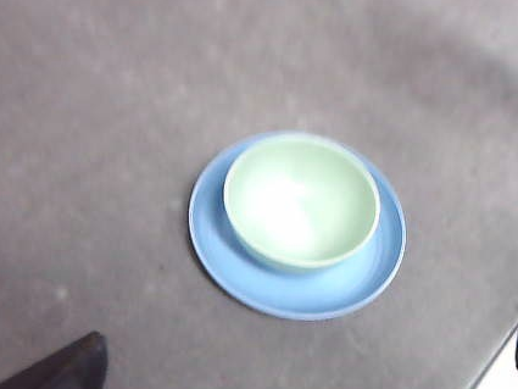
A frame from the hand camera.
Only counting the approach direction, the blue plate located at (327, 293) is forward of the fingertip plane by 32 centimetres.
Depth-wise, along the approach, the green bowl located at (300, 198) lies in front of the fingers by 40 centimetres.
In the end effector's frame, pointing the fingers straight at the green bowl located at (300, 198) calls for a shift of 1 centimetre left and 10 centimetres down.
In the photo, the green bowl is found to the left of the gripper.
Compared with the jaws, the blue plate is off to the right.
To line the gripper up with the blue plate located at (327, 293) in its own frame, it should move 1 centimetre right and 17 centimetres down.
